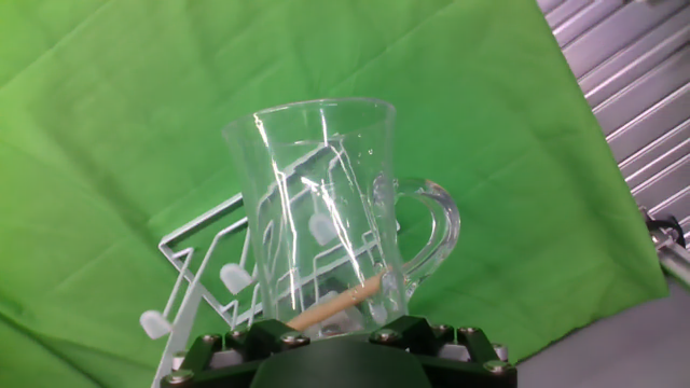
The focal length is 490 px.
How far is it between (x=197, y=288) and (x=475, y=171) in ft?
1.079

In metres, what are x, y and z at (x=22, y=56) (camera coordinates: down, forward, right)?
(-0.120, 0.441, -0.294)

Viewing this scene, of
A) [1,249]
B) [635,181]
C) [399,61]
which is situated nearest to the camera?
[399,61]

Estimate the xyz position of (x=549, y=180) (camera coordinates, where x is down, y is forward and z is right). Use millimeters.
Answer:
(-10, 539, 222)

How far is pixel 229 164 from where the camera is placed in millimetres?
498

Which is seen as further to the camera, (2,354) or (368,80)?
(2,354)

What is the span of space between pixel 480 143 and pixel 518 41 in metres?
0.107

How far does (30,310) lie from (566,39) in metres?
0.631

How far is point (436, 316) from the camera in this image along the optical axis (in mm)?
603

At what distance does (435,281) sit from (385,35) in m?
0.290

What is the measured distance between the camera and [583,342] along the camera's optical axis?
2.242ft

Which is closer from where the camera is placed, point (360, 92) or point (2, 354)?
point (360, 92)

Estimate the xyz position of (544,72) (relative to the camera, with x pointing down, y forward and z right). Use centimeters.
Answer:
(-11.6, 48.6, 19.6)

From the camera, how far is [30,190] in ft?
1.601

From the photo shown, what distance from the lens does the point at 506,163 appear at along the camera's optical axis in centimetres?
52.8

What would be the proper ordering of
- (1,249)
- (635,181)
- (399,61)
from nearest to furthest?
(399,61), (1,249), (635,181)

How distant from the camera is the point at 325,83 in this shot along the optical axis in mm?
478

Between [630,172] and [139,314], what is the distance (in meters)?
0.577

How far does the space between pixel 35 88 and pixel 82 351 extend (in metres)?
0.299

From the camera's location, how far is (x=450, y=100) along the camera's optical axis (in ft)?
1.623

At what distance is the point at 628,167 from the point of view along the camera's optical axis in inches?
21.73

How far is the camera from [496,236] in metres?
0.564
